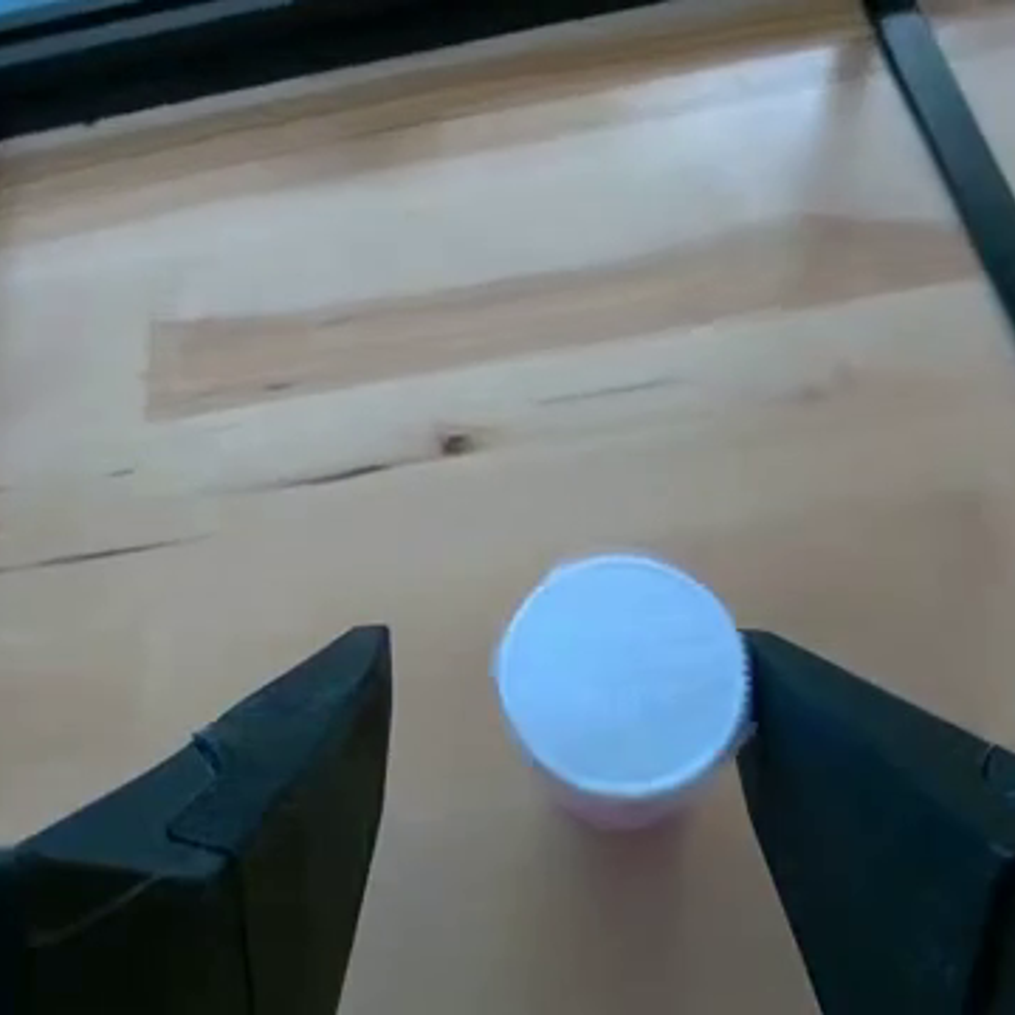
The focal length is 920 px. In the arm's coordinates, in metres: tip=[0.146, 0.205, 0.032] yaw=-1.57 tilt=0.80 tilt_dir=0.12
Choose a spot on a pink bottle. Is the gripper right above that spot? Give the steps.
Pink bottle: at (621, 694)
Going straight down, the gripper lands at: (590, 747)
Error right in the image: about 0.005 m
Error up in the image: about -0.005 m (as if seen from straight overhead; perspective puts the point's pixel above the landing spot)
Image right, in the arm's axes = (cos(yaw), sin(yaw)) = (cos(-1.57), sin(-1.57)) = (0.001, -1.000)
Image up, in the arm's axes = (-sin(yaw), cos(yaw)) = (1.000, 0.001)
Move = error right * image right + error up * image up = 0.005 * (0.001, -1.000) + (-0.005) * (1.000, 0.001) = (-0.005, -0.005) m
Target = tip + move = (0.146, 0.205) + (-0.005, -0.005) = (0.141, 0.200) m
Length of the move = sqrt((-0.005)^2 + (-0.005)^2) = 0.007 m
Lined up (within 0.02 m)? 0.007 < 0.02, so yes
